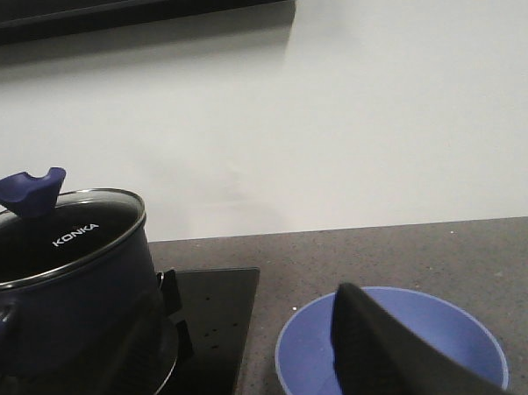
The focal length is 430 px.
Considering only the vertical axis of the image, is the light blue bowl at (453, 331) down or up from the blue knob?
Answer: down
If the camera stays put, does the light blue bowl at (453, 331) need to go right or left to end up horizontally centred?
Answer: left
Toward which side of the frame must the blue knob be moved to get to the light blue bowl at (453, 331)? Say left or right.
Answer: right
